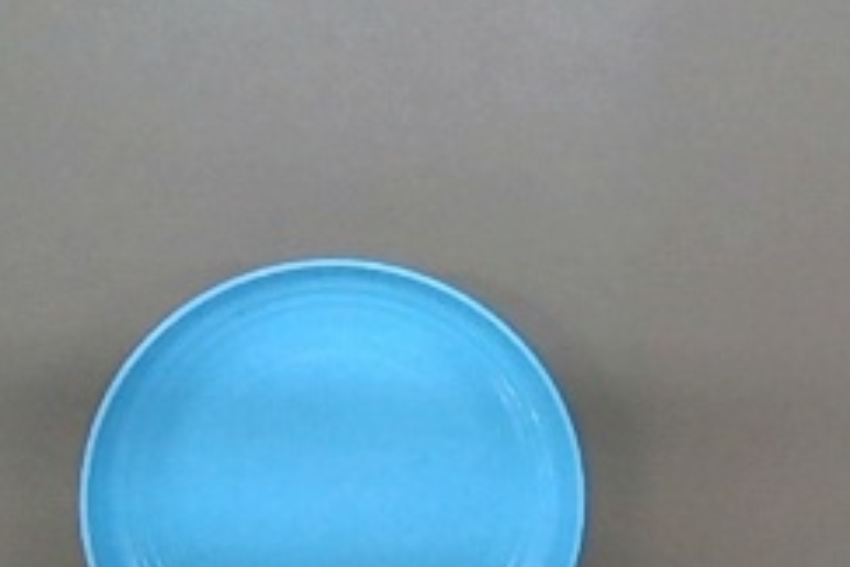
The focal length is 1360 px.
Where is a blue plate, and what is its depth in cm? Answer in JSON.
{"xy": [330, 509], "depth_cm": 55.9}
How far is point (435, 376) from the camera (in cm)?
55.3
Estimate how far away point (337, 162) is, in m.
0.540
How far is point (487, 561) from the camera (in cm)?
56.5
